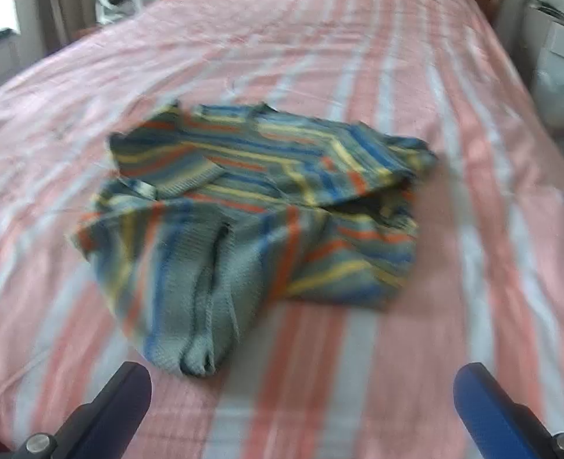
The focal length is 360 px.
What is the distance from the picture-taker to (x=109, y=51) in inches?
34.94

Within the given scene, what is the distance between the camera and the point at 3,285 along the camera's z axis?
30.6 centimetres

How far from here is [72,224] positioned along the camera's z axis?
371 mm

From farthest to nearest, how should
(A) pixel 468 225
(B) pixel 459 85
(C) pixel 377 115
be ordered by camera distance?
(B) pixel 459 85 → (C) pixel 377 115 → (A) pixel 468 225

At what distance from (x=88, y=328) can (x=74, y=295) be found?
4.4cm

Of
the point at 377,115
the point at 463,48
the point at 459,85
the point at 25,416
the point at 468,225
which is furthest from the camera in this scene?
the point at 463,48

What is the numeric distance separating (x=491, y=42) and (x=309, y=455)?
1504 millimetres

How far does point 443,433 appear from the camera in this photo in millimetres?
209

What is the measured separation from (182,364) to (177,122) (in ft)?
1.252

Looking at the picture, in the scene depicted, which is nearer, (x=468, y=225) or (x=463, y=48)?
(x=468, y=225)

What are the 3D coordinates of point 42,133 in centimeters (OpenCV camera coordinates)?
(-44.6, -18.7, 54.1)

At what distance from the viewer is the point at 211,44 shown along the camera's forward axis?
857 mm

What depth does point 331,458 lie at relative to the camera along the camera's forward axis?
0.208 meters

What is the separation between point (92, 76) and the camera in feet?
2.422

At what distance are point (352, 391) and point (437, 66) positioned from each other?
0.847 m

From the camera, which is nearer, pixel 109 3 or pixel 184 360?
pixel 184 360

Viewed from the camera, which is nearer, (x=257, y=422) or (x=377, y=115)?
(x=257, y=422)

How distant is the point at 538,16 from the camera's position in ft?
3.693

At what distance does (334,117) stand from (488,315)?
0.385 metres

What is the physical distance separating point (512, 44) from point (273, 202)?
6.186 ft

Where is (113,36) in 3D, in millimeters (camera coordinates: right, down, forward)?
(-603, -693, 1039)

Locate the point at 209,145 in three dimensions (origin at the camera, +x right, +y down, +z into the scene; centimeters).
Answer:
(-10.0, -11.6, 47.4)

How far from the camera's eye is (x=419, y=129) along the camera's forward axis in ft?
1.702
